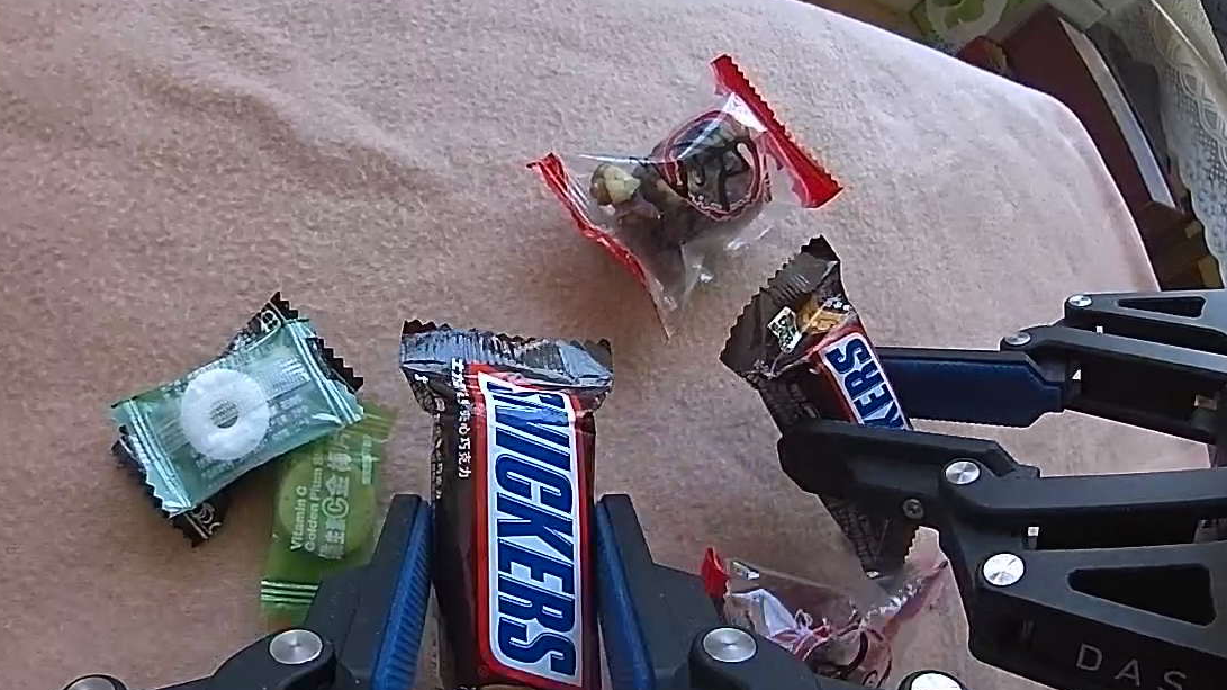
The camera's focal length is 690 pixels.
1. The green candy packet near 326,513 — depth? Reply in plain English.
Depth: 13.1 centimetres.
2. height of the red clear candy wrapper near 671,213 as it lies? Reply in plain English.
Its top is 2.9 centimetres up.
